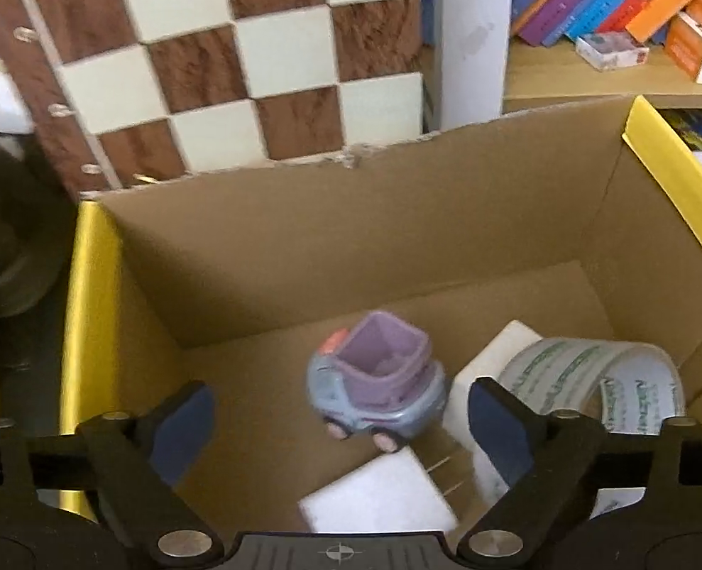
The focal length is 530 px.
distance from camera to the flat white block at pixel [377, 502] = 20.0 centimetres
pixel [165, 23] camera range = 14.6 centimetres
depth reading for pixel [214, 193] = 19.4 centimetres
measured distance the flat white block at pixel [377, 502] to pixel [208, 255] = 12.4 centimetres
